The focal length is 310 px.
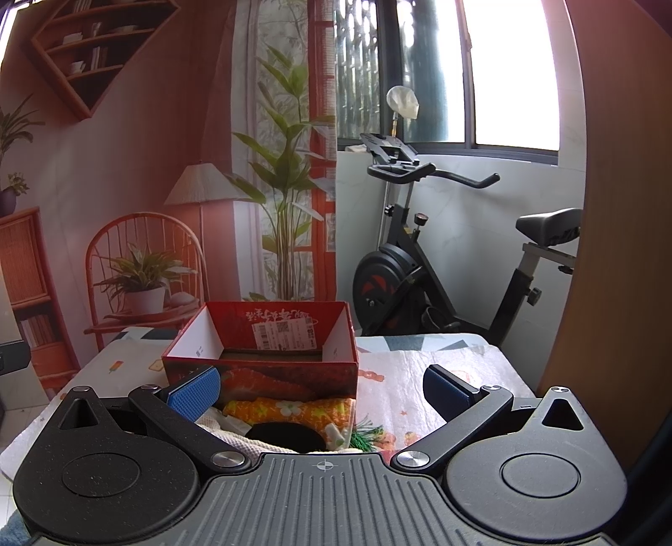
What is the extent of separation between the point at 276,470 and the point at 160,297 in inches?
40.98

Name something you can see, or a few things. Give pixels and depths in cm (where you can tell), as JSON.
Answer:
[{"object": "orange flowered cloth", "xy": [290, 410], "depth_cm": 42.8}, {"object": "green tassel", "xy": [367, 437], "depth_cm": 46.1}, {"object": "cream knitted cloth", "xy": [235, 439]}, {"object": "open red cardboard box", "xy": [269, 370], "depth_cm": 44.6}, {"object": "brown panel", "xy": [621, 251]}, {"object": "exercise bike", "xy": [424, 269], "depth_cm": 116.6}]

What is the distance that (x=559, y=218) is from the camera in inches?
23.34

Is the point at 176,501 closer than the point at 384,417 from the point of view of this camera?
Yes

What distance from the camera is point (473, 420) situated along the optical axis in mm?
71

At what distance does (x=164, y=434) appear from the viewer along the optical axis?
0.065 metres

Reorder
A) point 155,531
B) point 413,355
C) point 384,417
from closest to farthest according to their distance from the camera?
point 155,531 → point 384,417 → point 413,355

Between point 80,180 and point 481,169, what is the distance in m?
1.467

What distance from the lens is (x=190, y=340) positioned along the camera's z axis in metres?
0.554

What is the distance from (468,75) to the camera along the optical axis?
1.121 metres

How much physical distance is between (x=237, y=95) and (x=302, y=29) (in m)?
0.382

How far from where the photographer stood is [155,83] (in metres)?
0.707

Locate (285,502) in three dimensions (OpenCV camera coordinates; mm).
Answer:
(-6, 36, 46)

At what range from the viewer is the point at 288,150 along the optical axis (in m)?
0.995

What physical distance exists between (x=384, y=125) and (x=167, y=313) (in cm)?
151.3

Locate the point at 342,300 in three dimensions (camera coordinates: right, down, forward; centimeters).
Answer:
(11.3, 3.5, 166.2)

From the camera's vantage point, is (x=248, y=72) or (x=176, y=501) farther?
(x=248, y=72)

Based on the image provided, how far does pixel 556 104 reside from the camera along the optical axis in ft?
2.679
